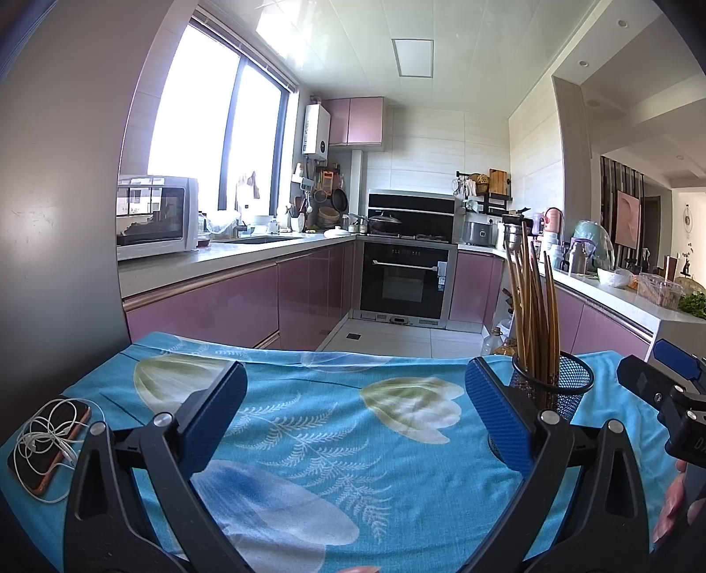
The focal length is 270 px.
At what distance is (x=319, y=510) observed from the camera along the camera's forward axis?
151mm

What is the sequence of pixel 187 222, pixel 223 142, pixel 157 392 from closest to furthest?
pixel 157 392
pixel 187 222
pixel 223 142

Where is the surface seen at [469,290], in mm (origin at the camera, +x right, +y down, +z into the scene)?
(1007, 48, 2267)

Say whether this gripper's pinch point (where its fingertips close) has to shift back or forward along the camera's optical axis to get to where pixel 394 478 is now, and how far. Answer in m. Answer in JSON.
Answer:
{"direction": "forward", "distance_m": 0.056}

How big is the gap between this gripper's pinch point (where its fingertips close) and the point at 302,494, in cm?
14.2

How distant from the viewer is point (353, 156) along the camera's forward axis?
2.722 meters

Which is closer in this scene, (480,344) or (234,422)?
(234,422)

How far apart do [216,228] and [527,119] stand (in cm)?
266.2

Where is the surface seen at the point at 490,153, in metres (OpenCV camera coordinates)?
(1.455, -1.422, 2.436)

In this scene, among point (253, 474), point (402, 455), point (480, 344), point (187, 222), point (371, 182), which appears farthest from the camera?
point (371, 182)

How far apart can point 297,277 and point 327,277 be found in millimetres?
490

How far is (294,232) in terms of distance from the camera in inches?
89.13

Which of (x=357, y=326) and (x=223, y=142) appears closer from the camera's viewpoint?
(x=223, y=142)

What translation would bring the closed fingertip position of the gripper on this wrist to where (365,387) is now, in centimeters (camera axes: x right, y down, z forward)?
(1.2, 9.4, 19.2)

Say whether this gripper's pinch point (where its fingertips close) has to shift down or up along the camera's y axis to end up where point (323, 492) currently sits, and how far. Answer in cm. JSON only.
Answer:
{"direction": "down", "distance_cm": 13.1}

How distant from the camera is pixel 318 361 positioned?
14.47 inches

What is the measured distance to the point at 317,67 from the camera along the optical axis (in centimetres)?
178.4

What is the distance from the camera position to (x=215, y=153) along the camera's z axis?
4.714 feet

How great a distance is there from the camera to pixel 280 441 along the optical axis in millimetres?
221

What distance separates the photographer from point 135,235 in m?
0.584

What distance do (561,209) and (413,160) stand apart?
170.4cm

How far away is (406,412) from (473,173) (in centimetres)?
283.7

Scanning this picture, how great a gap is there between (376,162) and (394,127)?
464 millimetres

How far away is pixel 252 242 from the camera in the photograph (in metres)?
1.538

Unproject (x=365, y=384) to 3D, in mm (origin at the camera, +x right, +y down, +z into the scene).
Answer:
(12, 127, 329)

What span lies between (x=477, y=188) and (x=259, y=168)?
212.0 centimetres

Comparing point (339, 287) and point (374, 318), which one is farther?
point (374, 318)
